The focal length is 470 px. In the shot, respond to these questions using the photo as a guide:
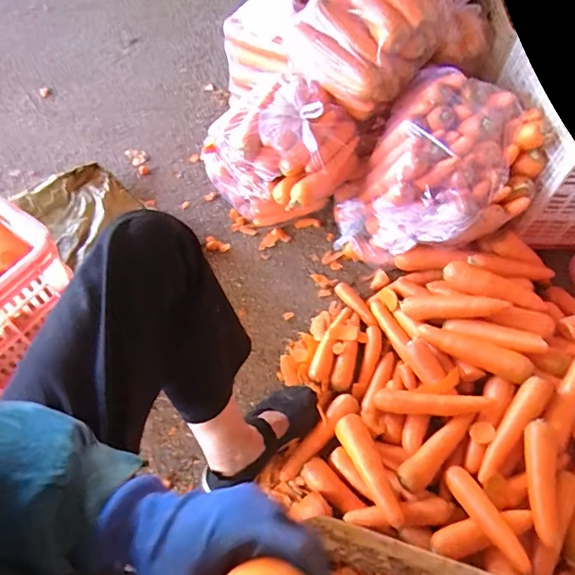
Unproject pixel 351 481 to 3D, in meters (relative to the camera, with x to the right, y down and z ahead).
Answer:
(0.105, 0.320, 0.777)

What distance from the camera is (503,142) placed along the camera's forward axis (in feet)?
2.864

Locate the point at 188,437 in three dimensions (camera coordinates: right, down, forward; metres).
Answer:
(-0.176, 0.269, 0.842)

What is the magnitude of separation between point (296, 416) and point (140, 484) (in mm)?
533

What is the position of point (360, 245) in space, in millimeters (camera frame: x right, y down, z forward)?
(165, -95, 1062)

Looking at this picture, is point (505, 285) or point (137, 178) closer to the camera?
point (505, 285)

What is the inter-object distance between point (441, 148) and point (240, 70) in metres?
0.633

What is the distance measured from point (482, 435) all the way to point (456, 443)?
50mm

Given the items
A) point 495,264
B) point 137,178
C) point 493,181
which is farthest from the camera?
point 137,178

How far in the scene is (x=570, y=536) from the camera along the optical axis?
0.712 m

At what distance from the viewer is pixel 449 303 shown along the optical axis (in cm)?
88.3

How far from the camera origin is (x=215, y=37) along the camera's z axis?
1720 millimetres

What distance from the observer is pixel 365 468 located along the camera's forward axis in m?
0.741

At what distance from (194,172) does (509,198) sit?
30.57 inches

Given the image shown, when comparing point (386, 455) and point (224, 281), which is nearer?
point (386, 455)

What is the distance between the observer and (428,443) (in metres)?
0.788

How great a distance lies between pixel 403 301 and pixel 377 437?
0.265m

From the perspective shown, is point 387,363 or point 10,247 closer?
point 10,247

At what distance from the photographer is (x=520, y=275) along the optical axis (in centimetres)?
97.6

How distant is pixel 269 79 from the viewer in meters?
1.025

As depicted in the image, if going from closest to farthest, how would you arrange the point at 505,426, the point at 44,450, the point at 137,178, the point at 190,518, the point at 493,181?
the point at 190,518
the point at 44,450
the point at 505,426
the point at 493,181
the point at 137,178

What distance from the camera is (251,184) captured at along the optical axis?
103.3 cm

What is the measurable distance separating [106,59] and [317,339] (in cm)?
140.4
